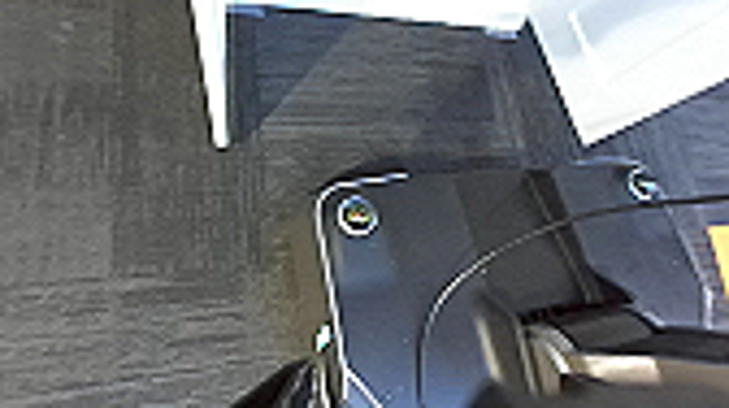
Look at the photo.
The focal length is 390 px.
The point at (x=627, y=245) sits 25.3 in from the camera.
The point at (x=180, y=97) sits 30.0 in from the camera.
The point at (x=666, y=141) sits 46.3 in from the camera.
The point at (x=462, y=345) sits 19.9 in from the camera.
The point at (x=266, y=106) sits 32.0 in from the camera.
